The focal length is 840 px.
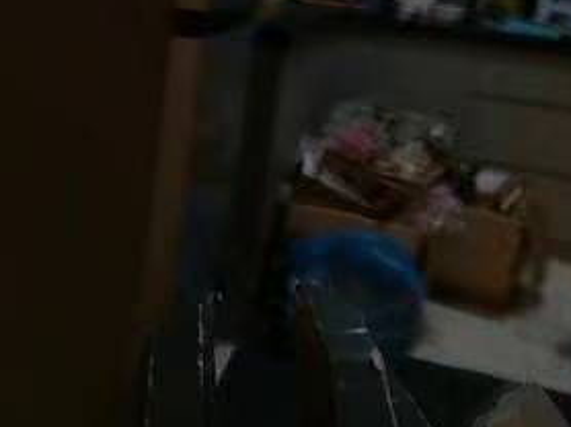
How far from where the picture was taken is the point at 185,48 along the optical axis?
3.844 feet

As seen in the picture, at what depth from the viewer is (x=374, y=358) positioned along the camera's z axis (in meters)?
0.100

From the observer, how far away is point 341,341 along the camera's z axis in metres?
0.101

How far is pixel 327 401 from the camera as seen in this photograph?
0.090 meters

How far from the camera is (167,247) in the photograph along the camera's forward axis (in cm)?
126.5
